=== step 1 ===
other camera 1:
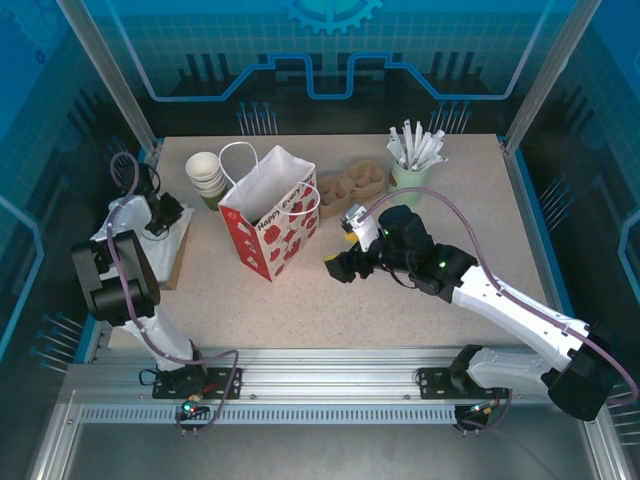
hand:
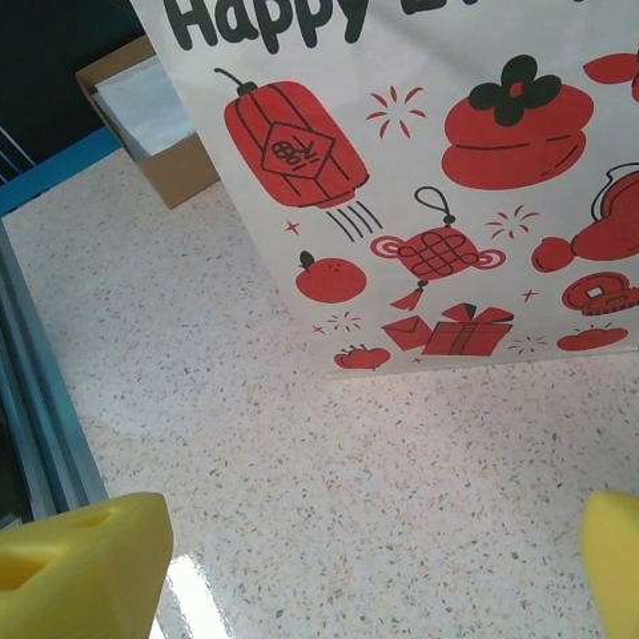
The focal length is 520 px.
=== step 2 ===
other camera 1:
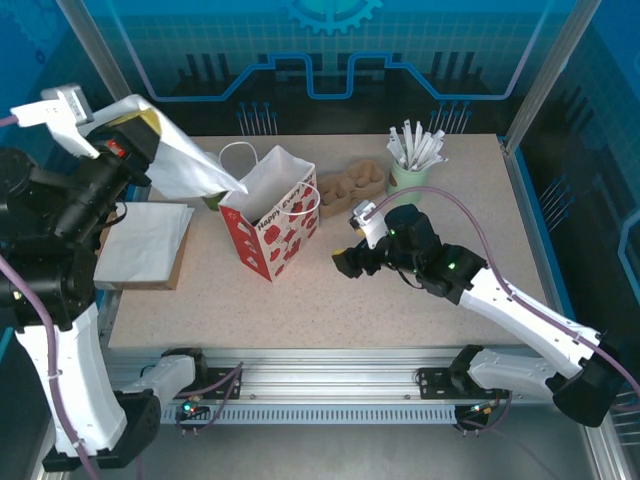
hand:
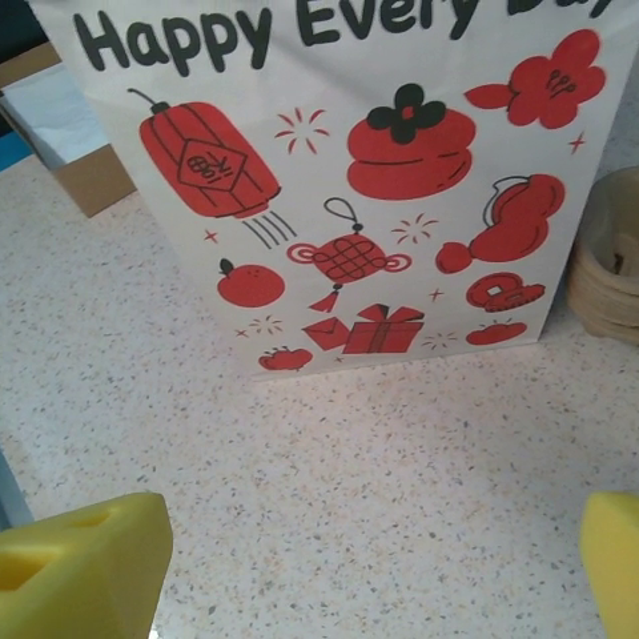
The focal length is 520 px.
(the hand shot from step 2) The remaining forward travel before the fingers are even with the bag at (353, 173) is 164 mm.
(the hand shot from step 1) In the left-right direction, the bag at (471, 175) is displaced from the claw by 41 mm to the right.
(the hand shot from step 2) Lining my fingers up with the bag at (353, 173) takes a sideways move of 8 mm to the left.
